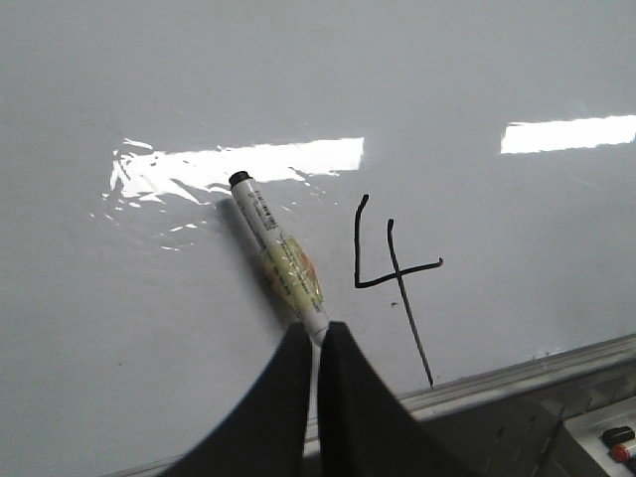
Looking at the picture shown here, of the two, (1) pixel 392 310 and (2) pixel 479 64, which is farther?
(2) pixel 479 64

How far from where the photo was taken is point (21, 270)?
25.4 centimetres

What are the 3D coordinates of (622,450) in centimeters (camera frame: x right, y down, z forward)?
(30.4, 23.2, 49.3)

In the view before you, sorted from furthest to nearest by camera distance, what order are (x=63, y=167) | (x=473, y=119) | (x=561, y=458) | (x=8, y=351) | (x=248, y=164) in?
1. (x=561, y=458)
2. (x=473, y=119)
3. (x=248, y=164)
4. (x=63, y=167)
5. (x=8, y=351)

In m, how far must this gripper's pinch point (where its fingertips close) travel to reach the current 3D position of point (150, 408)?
0.177

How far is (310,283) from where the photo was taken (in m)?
0.281

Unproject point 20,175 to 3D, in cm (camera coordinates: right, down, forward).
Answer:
(-16.0, -2.3, 26.6)

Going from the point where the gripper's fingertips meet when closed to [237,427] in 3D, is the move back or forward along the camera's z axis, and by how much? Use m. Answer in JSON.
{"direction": "back", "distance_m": 0.045}

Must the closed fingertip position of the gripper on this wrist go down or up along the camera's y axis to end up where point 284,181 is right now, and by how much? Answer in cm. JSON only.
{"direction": "up", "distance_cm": 5.8}

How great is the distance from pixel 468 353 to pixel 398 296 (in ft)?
0.202

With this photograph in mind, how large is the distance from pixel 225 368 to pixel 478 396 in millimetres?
164

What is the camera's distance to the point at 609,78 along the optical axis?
47.8cm

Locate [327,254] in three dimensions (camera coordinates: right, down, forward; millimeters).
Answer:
(6, 23, 317)

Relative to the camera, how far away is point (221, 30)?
336mm

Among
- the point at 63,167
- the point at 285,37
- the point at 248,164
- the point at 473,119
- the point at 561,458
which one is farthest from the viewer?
the point at 561,458

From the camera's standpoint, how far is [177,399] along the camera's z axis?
0.857 feet

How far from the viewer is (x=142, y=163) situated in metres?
0.291

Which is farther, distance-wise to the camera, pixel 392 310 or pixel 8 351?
pixel 392 310

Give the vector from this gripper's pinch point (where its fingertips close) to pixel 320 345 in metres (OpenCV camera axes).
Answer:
(0.001, -0.007, -0.015)

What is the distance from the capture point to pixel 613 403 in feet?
1.778

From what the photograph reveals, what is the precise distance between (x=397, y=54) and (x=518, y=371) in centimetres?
25.0

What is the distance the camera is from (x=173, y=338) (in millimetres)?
269

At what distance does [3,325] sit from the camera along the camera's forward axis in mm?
245

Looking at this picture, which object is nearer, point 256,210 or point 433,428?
point 256,210

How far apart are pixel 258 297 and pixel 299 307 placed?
30 millimetres

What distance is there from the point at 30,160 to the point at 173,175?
75mm

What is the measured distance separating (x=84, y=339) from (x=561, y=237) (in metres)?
0.350
